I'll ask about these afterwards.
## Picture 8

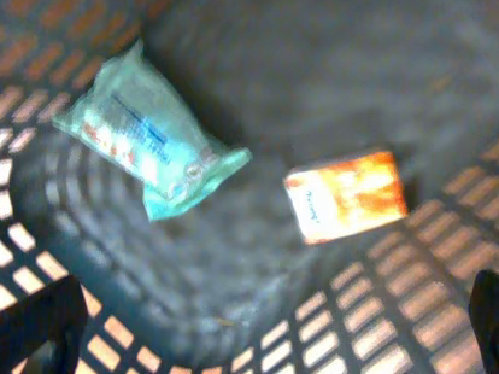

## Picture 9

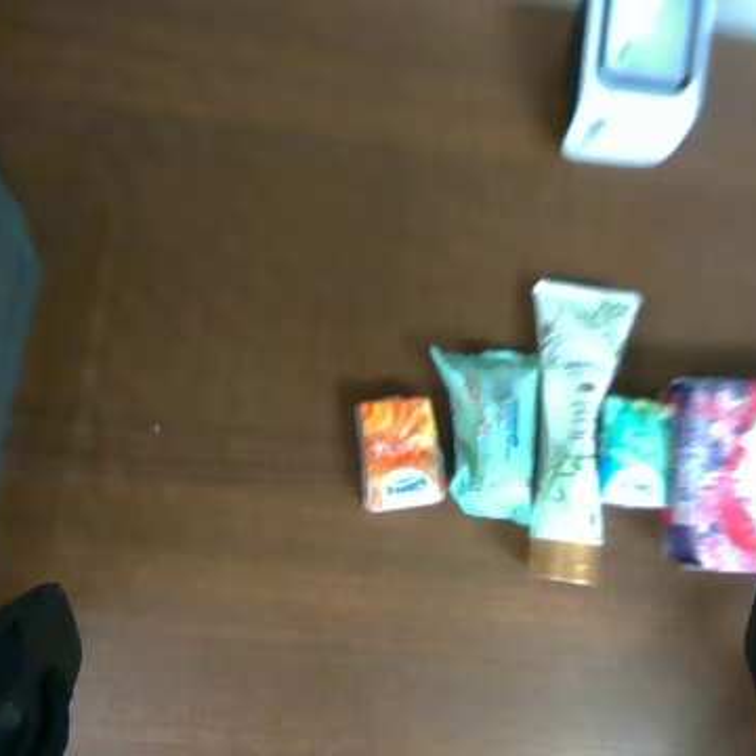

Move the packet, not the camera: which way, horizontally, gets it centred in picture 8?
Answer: right
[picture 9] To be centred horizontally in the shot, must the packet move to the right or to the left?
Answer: left
